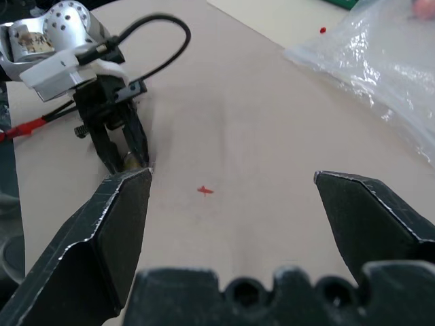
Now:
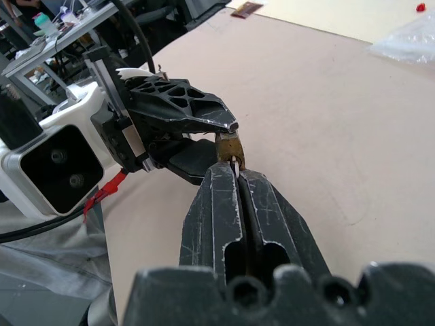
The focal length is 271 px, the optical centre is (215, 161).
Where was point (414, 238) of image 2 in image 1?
[277, 197]
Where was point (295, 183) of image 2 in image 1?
[202, 151]
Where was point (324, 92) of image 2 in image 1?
[240, 80]
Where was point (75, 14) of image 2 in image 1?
out of view
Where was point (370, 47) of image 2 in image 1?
[283, 51]
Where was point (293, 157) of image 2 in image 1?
[205, 130]
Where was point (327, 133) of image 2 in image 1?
[235, 114]
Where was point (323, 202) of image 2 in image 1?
[221, 168]
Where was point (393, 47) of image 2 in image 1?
[297, 55]
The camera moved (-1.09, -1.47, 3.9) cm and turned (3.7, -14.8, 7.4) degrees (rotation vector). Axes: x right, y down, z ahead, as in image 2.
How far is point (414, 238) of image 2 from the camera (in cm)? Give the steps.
Match in image 1: (277, 197)
Lens distortion: small
With the camera's turn undone = (277, 197) rotated by (-3.7, 14.8, -7.4) degrees = (364, 206)
Shift in x = 364 − 414 = -50 px
Pixels from centre = 364 − 215 = 149 px
Depth = (focal length × move right − pixels from centre × move ahead) / shift = (271 × (-1.09) − 149 × 3.9) / (-50) = (-295.39 − 581.1) / (-50) = -876.49 / (-50) = 17.5 cm
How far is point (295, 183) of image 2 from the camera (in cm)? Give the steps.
Match in image 1: (202, 151)
Lens distortion: small
With the camera's turn undone = (202, 151) rotated by (-3.7, 14.8, -7.4) degrees = (273, 166)
Shift in x = 273 − 295 = -22 px
Pixels from centre = 273 − 215 = 58 px
Depth = (focal length × move right − pixels from centre × move ahead) / shift = (271 × (-1.09) − 58 × 3.9) / (-22) = (-295.39 − 226.2) / (-22) = -521.59 / (-22) = 23.7 cm
